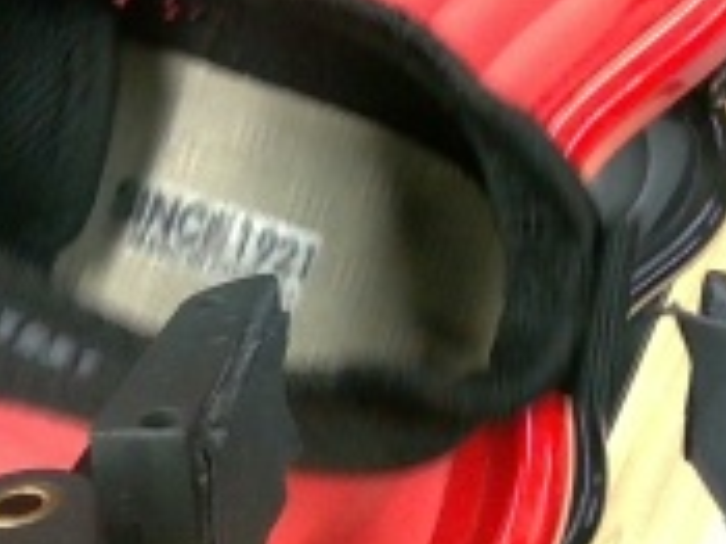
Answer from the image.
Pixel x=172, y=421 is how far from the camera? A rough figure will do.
About 8cm
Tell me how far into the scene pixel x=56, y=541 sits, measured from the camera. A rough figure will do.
About 7cm
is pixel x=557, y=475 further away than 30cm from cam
No
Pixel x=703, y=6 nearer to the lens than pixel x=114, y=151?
No
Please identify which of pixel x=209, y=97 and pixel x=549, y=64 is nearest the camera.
Pixel x=209, y=97
